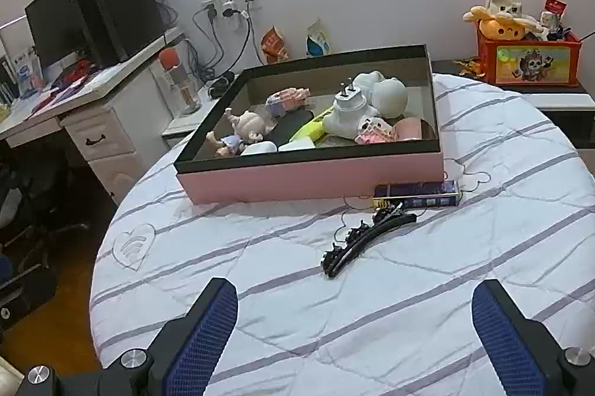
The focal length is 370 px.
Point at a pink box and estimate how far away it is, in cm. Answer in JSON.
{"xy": [344, 169], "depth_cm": 34.1}
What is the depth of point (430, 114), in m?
0.437
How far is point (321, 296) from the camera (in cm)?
28.0
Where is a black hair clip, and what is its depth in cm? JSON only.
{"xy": [390, 217], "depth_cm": 32.0}
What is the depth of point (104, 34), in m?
0.990
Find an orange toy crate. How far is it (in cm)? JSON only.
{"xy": [509, 62], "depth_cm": 102.0}
